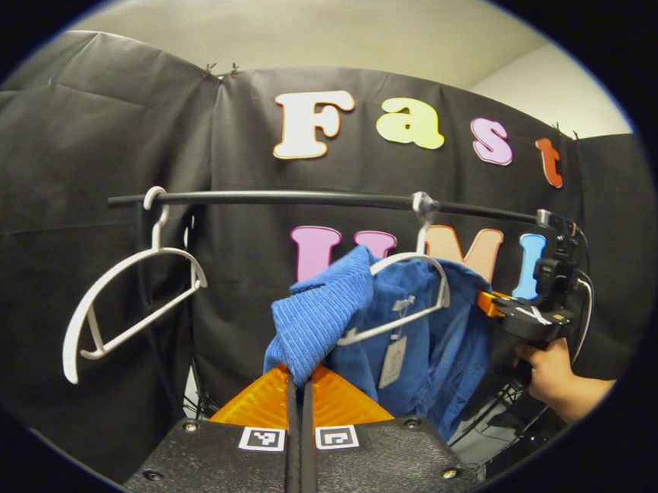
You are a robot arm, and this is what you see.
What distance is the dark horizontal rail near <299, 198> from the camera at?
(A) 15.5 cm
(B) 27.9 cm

(B)

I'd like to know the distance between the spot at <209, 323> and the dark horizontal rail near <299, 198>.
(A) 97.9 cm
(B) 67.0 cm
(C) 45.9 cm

(B)

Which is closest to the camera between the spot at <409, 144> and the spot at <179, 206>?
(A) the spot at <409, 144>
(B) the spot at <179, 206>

(B)

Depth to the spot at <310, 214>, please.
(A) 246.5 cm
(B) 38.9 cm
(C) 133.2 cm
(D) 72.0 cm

(D)

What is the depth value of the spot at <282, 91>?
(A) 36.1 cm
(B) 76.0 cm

(B)

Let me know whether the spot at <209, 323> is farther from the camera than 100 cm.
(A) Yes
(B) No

(B)

